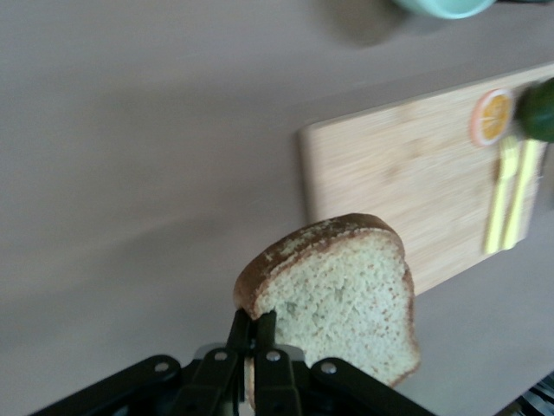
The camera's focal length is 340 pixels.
Tell me which of the surface at <411, 15> and the surface at <234, 56> sits nearer to the lens. Answer in a sentence. Of the two, the surface at <411, 15> and the surface at <234, 56>, the one nearest the camera is the surface at <234, 56>.
How far does the camera sit from the surface at <117, 263>? No need to be exact. Answer in a sentence. The range from the camera to the surface at <117, 263> is 251 millimeters.
What depth would a depth sensor at the camera report for the surface at <74, 341>? No need to be exact. Answer in a sentence. The surface at <74, 341> has a depth from the camera of 258 millimeters.
